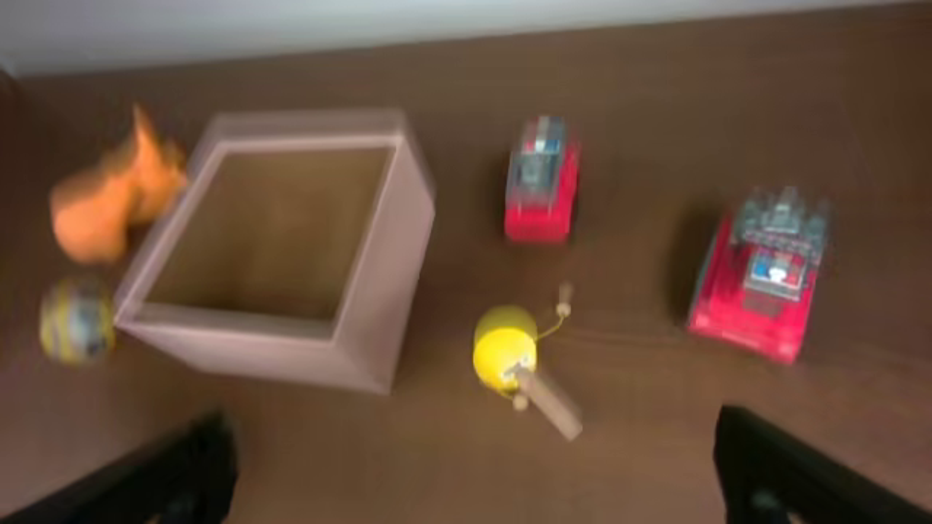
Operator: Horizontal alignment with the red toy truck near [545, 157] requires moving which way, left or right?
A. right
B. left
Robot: A
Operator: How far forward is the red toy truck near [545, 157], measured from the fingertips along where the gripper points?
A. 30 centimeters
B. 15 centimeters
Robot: A
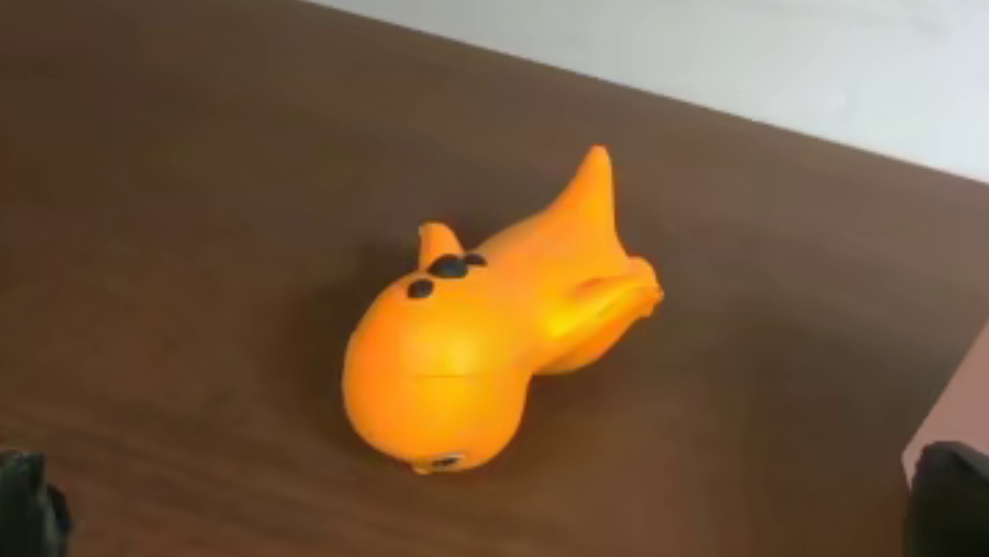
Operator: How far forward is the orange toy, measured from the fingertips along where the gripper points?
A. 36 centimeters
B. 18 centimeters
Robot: B
